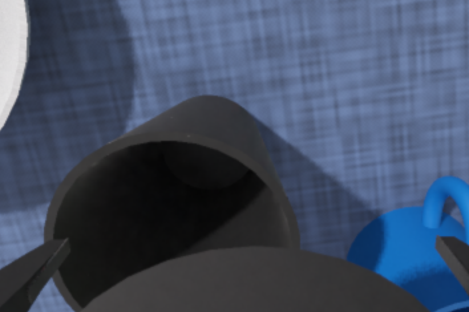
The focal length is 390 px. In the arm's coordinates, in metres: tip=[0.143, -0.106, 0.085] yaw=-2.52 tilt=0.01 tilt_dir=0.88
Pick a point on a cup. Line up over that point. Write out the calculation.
Cup: pixel (168, 198)
Where the gripper would land: (256, 142)
Error right in the image ≈ -0.046 m
Error up in the image ≈ -0.035 m
Image right, in the arm's axes = (cos(yaw), sin(yaw)) = (cos(-2.52), sin(-2.52)) = (-0.813, -0.582)
Image up, in the arm's axes = (-sin(yaw), cos(yaw)) = (0.582, -0.813)
Move = error right * image right + error up * image up = -0.046 * (-0.813, -0.582) + (-0.035) * (0.582, -0.813) = (0.017, 0.055) m
Goal = tip + move = (0.143, -0.106) + (0.017, 0.055) = (0.160, -0.051) m
Length of the move = sqrt(0.017^2 + 0.055^2) = 0.058 m
Already lined up (within 0.02 m)? 0.058 >= 0.02, so no
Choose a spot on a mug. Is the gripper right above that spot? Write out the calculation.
Mug: pixel (417, 262)
Where the gripper would land: (256, 142)
Error right in the image ≈ 0.079 m
Error up in the image ≈ -0.058 m
Image right, in the arm's axes = (cos(yaw), sin(yaw)) = (cos(-2.52), sin(-2.52)) = (-0.813, -0.582)
Image up, in the arm's axes = (-sin(yaw), cos(yaw)) = (0.582, -0.813)
Move = error right * image right + error up * image up = 0.079 * (-0.813, -0.582) + (-0.058) * (0.582, -0.813) = (-0.098, 0.001) m
Goal = tip + move = (0.143, -0.106) + (-0.098, 0.001) = (0.045, -0.105) m
Length of the move = sqrt((-0.098)^2 + 0.001^2) = 0.098 m
Lined up (within 0.02 m)? 0.098 >= 0.02, so no
